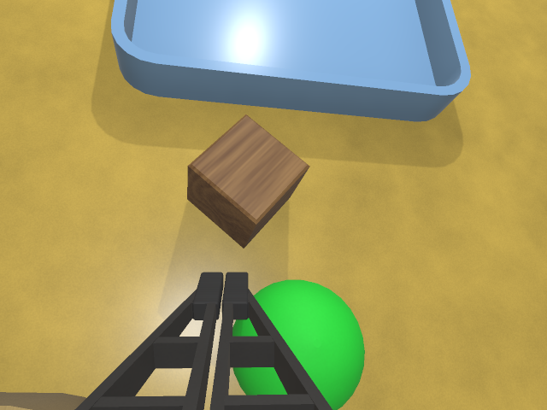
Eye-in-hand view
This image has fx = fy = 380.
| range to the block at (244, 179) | 17.4 centimeters |
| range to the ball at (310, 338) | 13.8 centimeters |
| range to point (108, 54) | 23.4 centimeters |
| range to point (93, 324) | 17.5 centimeters |
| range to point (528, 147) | 28.0 centimeters |
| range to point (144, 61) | 20.4 centimeters |
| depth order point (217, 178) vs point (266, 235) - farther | Point (266, 235) |
